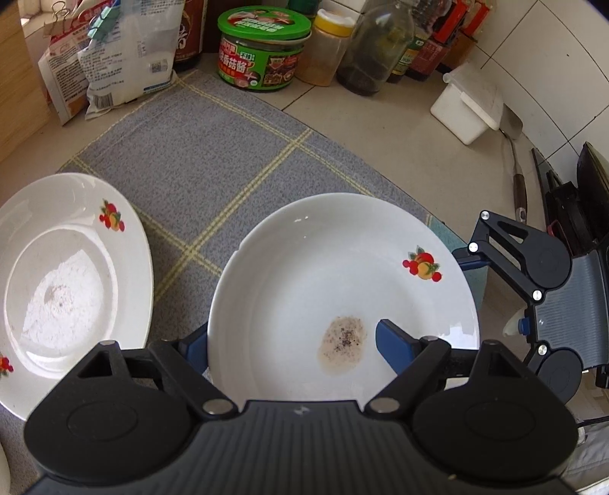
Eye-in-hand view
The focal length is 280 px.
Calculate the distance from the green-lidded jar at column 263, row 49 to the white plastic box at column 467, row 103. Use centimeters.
28.9
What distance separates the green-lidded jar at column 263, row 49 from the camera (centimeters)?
22.7
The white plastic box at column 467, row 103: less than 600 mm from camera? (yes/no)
Yes.
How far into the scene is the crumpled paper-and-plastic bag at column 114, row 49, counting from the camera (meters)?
0.166
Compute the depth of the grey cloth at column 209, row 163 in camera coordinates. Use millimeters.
227
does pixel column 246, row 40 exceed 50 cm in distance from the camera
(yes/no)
No.
